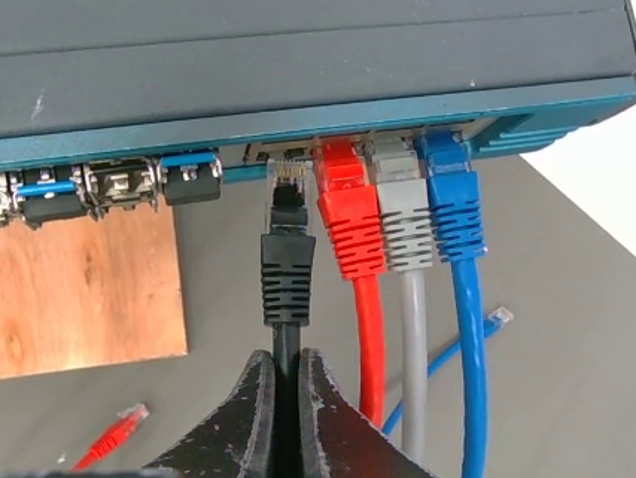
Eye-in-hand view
the red plug at (347,219)–the black plug at (288,271) distance	2.0cm
the black plug at (288,271) depth from viewpoint	14.2cm
depth at the point at (559,340)	46.3cm
viewer distance to the red plug at (347,219)	14.6cm
the point at (219,358) range from camera	40.2cm
far object the point at (486,155) vs the point at (533,198)	The point at (533,198)
